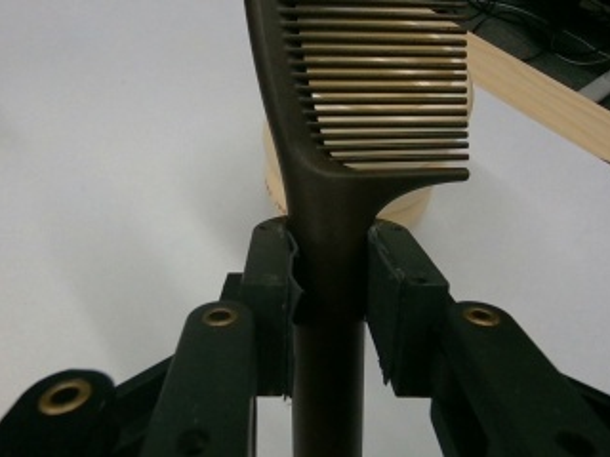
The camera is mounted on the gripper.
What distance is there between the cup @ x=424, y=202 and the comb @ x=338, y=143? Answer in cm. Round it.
16 cm
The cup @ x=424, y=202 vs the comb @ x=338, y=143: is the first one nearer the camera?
Nope
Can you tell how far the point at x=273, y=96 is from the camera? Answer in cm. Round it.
9 cm
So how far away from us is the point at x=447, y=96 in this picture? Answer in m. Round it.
0.10 m
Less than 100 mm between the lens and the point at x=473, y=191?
Nope
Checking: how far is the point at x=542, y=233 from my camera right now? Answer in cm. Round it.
26 cm
